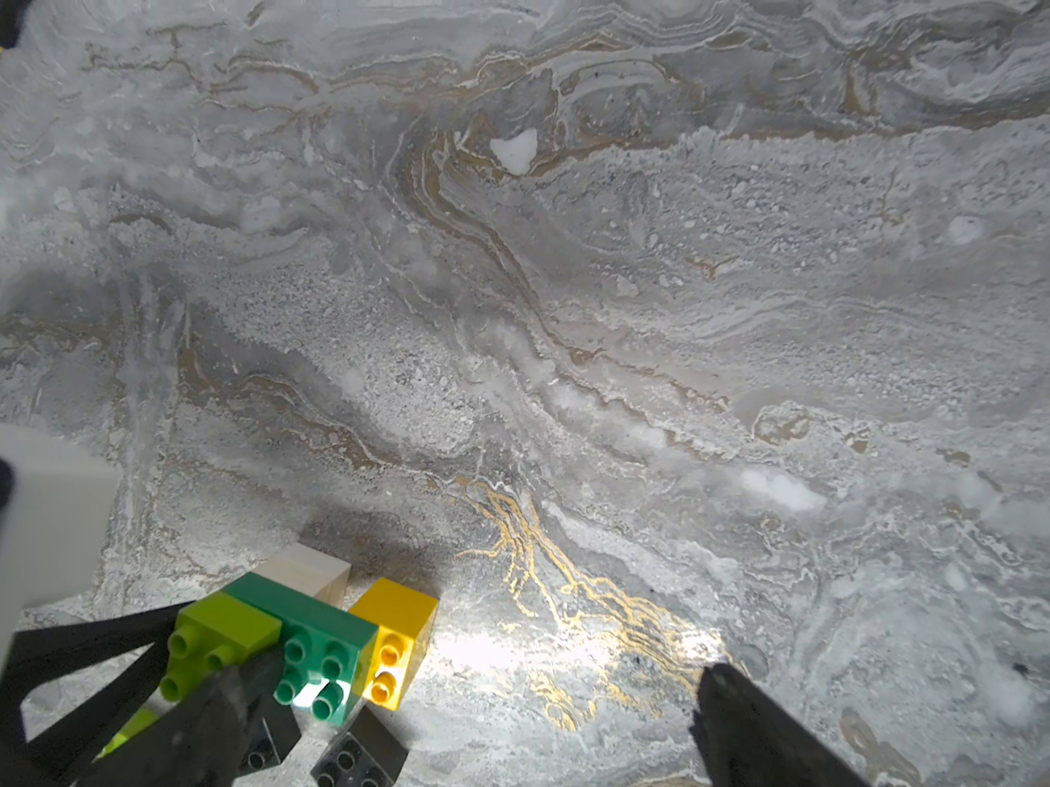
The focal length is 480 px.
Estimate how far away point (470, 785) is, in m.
0.240
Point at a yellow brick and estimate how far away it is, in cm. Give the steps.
Location: (391, 604)
Edge pixels: (362, 695), (405, 587)
Size in the image = √((405 - 362)² + (695 - 587)²) = 116 px
Real size ≈ 4.8 cm
Distance = focal length × real size / size in the image = 480 × 4.8 / 116 = 19.9 cm
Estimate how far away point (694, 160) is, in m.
0.204
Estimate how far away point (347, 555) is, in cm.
24.6
